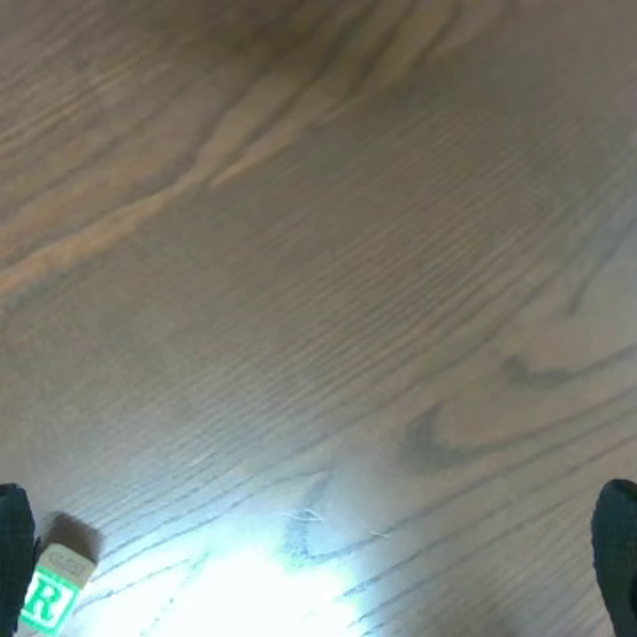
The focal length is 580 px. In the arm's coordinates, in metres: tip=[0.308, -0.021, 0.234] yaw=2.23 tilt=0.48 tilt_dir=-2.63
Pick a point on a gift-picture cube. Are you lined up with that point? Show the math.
Gift-picture cube: at (64, 572)
Where the gripper would land: (273, 392)
Error right in the image ≈ -0.112 m
Error up in the image ≈ -0.095 m
Image right, in the arm's axes = (cos(yaw), sin(yaw)) = (cos(2.23), sin(2.23)) = (-0.612, 0.790)
Image up, in the arm's axes = (-sin(yaw), cos(yaw)) = (-0.790, -0.612)
Move = error right * image right + error up * image up = -0.112 * (-0.612, 0.790) + (-0.095) * (-0.790, -0.612) = (0.144, -0.030) m
Target = tip + move = (0.308, -0.021) + (0.144, -0.030) = (0.452, -0.051) m
Distance to move = sqrt(0.144^2 + (-0.030)^2) = 0.147 m
Lined up (within 0.02 m)? 0.147 >= 0.02, so no
